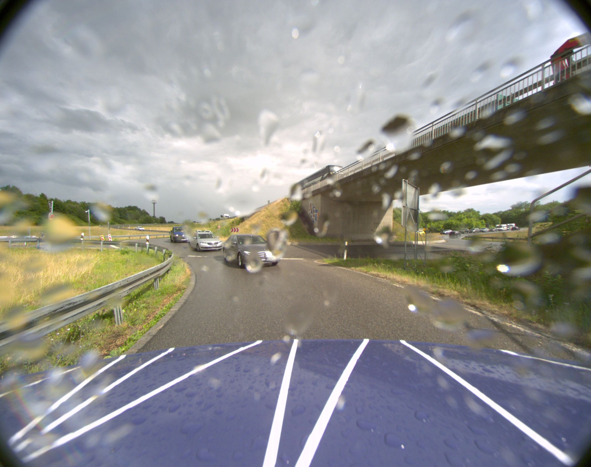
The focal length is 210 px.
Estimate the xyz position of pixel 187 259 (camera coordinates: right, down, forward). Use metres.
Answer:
(-6.63, 1.45, 12.66)

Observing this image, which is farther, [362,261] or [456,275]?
[362,261]

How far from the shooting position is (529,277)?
488cm

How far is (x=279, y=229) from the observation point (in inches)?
1041

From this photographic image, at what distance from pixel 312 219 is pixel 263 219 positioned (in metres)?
7.02

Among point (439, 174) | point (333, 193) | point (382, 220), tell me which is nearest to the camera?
point (439, 174)

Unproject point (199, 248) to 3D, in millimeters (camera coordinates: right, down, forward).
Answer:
(-7106, 925, 15212)

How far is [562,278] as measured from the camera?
4.33 metres

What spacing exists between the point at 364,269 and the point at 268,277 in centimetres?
419

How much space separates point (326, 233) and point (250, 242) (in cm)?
1629

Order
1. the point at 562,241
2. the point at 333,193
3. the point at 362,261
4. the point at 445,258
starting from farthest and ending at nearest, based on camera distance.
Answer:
1. the point at 333,193
2. the point at 362,261
3. the point at 445,258
4. the point at 562,241

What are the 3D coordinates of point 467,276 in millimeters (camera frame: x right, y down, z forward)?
(5694, 1339, 6898)

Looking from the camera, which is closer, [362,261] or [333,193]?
[362,261]

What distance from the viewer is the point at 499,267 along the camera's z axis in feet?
22.1

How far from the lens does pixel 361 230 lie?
91.4 ft

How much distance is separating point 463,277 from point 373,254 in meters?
7.82

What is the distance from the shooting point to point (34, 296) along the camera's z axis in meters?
5.84

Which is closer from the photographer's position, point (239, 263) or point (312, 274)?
point (312, 274)

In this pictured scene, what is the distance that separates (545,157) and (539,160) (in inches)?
9.7

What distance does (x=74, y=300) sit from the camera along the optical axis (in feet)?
16.6

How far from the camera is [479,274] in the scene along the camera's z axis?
21.9 feet

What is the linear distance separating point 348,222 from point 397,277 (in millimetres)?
20388

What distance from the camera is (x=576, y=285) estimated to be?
13.6ft
